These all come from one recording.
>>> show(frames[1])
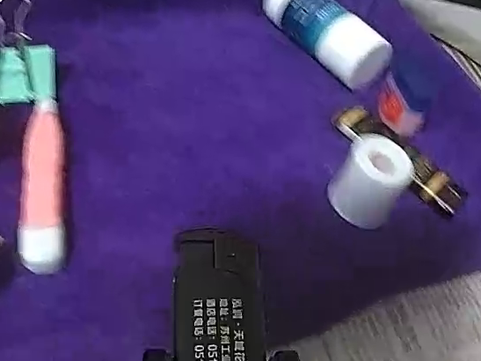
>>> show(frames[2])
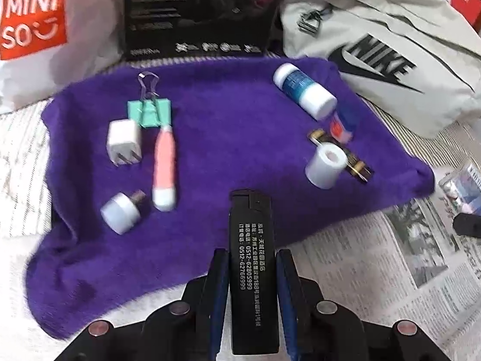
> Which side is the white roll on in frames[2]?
Right.
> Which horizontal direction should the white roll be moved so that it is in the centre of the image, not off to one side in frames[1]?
Left.
